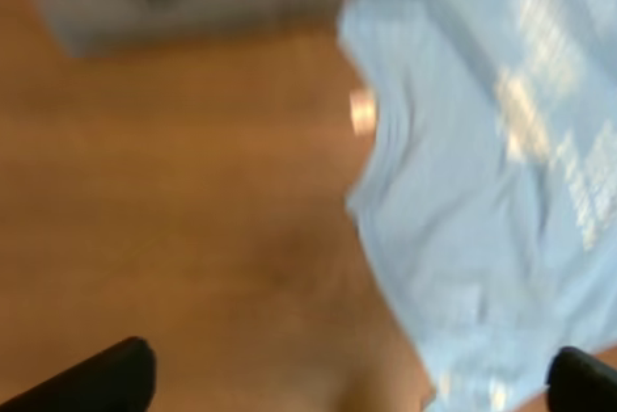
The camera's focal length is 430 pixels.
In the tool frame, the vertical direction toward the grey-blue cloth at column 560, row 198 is down.
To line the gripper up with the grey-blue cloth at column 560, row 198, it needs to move 20.5cm to the right.
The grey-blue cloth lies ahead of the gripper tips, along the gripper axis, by 31.5cm.
